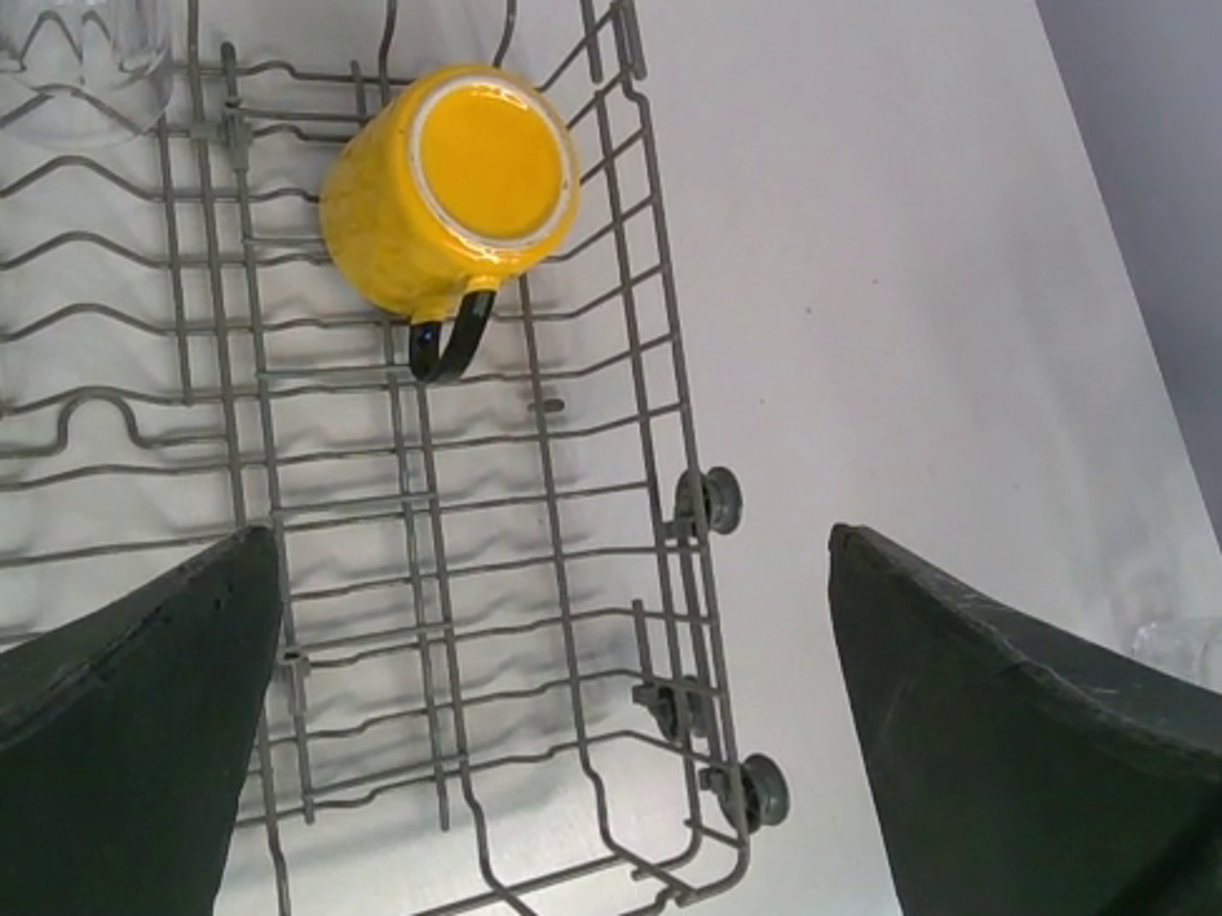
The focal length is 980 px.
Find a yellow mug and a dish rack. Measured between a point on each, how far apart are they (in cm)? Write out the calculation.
Yellow mug: at (450, 194), depth ≈ 36.7 cm
Dish rack: at (48, 370), depth ≈ 38.6 cm
Difference in the image plane ≈ 17.5 cm
Depth difference = 38.6 - 36.7 = 1.9 cm
Distance = √(difference in the image plane² + depth difference²) = √(17.5² + 1.9²) = 17.6 cm
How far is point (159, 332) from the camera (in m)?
0.40
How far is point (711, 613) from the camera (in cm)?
39.4
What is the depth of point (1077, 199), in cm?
67.3
